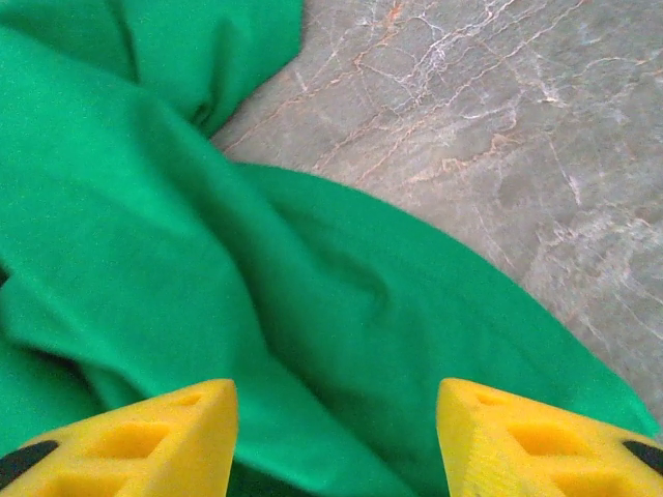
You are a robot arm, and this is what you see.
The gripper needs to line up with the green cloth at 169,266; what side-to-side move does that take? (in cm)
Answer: left 5.8 centimeters
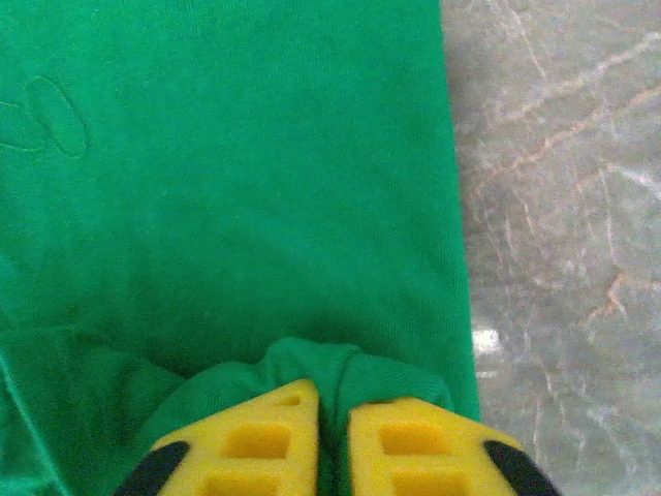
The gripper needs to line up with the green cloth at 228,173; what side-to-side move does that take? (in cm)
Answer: left 2.6 centimeters
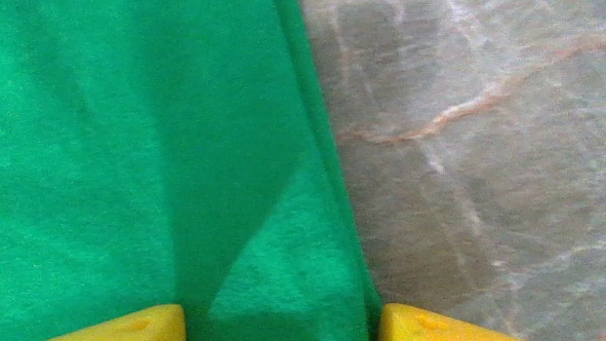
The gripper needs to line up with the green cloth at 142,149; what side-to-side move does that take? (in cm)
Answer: left 3.0 centimeters
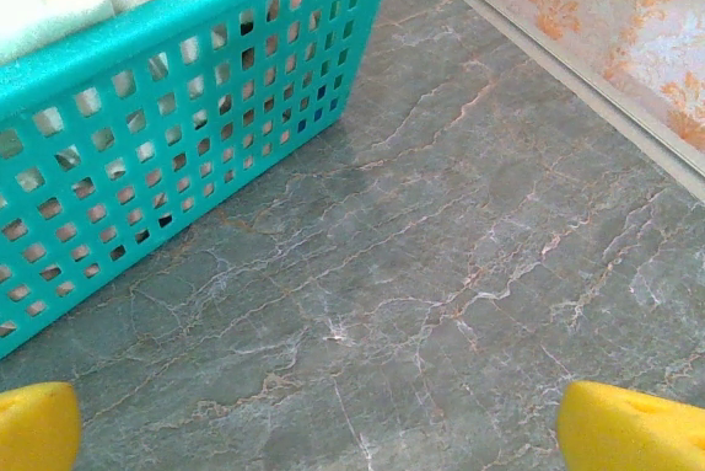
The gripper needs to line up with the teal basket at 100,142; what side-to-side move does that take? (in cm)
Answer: left 5.9 centimeters
